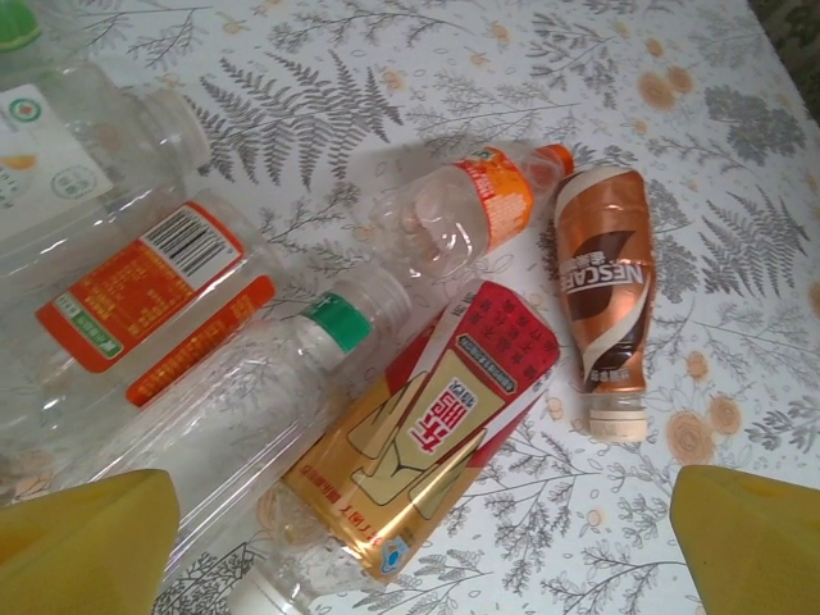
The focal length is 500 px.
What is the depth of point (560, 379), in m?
0.318
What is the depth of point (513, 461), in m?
0.290
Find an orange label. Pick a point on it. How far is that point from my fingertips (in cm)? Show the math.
Where the fingertips would meet: pixel (424, 490), depth ≈ 9.4 cm
Orange label: pixel (505, 192), depth ≈ 28.0 cm
Forward = object depth − fingertip depth = 28.0 − 9.4 = 18.6 cm
Right of the fingertips ≈ 4.9 cm
Down from the fingertips ≈ -9.9 cm
Distance = √(forward² + right² + down²) = √(18.6² + 4.9² + (-9.9)²) = 21.6 cm
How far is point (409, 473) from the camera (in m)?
0.203
